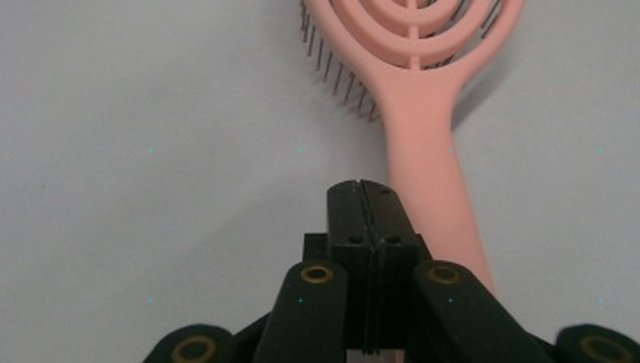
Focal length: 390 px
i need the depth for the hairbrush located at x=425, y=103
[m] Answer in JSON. {"result_m": 0.097}
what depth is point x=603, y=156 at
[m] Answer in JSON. {"result_m": 0.136}
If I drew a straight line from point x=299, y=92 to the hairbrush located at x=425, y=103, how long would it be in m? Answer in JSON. {"result_m": 0.060}
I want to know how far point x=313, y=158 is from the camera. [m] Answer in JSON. {"result_m": 0.135}
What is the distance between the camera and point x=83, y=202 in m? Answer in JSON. {"result_m": 0.128}
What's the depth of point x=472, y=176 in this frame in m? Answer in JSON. {"result_m": 0.133}
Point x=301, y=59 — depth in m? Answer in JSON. {"result_m": 0.150}
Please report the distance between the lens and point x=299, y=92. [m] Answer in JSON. {"result_m": 0.144}
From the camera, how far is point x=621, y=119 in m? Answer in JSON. {"result_m": 0.142}
